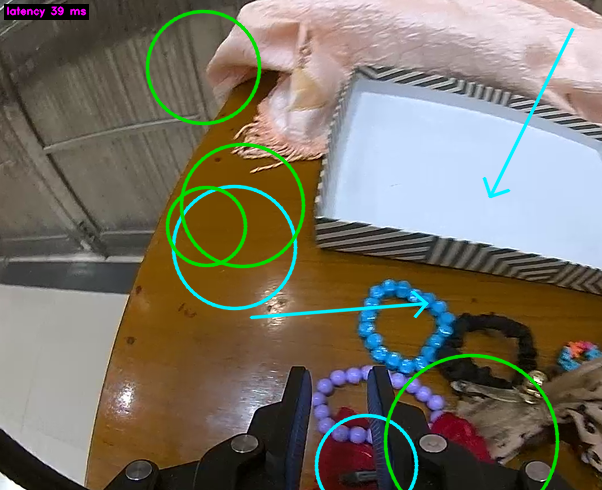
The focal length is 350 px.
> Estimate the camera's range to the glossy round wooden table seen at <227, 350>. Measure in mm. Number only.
216
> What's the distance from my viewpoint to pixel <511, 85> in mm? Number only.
310
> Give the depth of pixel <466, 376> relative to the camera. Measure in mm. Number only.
177
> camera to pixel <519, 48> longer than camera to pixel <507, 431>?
yes
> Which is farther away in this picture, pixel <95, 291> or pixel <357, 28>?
pixel <95, 291>
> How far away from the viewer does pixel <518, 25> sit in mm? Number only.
324
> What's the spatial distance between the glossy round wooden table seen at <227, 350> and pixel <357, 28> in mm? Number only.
331
